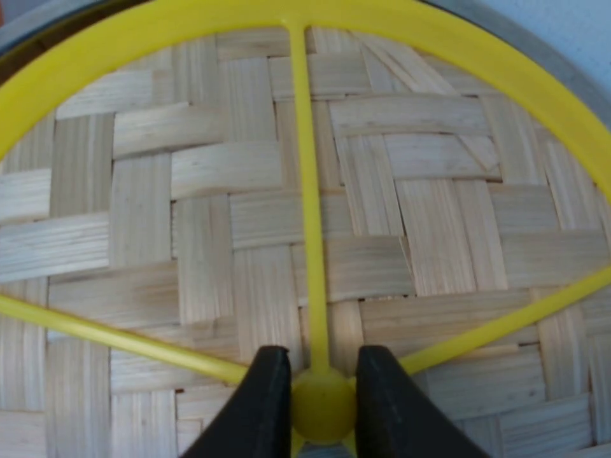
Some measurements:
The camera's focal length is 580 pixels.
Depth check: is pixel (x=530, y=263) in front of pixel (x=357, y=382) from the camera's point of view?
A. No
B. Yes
A.

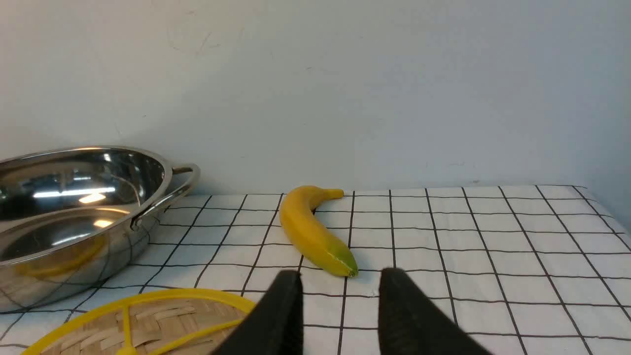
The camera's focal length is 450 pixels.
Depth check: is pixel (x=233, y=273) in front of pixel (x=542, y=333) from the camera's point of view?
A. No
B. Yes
A.

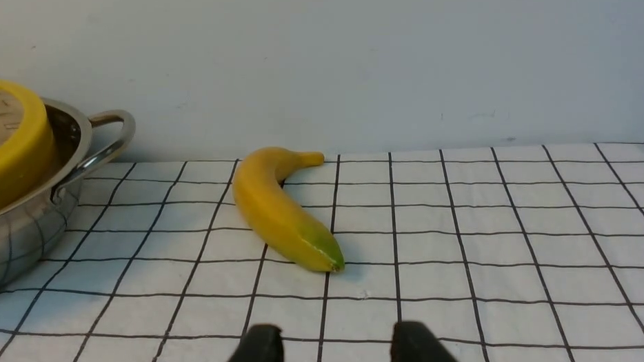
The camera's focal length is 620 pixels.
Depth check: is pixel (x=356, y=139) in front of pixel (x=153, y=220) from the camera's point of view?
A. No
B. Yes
A.

